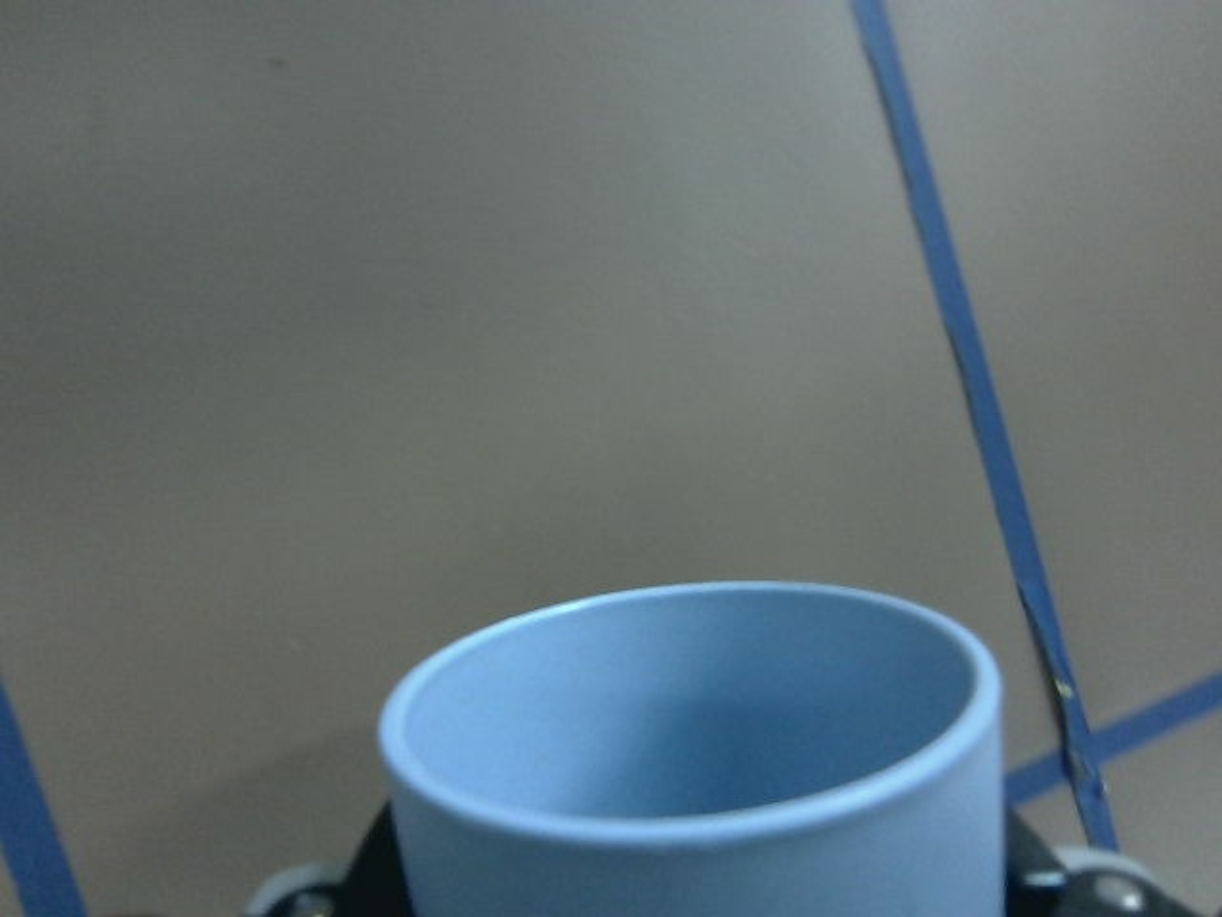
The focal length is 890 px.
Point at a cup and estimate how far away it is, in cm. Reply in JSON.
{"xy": [701, 749], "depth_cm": 14.3}
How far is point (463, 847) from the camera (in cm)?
10.3
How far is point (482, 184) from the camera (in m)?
0.20
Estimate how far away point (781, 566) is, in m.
0.22
